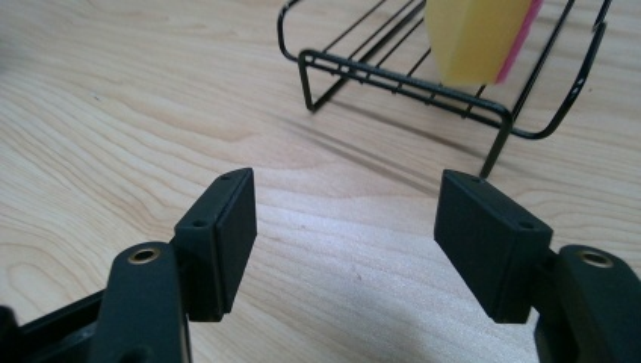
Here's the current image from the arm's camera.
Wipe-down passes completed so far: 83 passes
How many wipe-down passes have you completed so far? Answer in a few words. 83 passes
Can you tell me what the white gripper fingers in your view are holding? My gripper fingers are black, not white, and they aren't holding anything.
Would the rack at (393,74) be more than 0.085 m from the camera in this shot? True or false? true
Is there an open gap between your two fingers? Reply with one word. Yes
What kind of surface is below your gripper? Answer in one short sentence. It is a light surface with a wood-grain pattern.
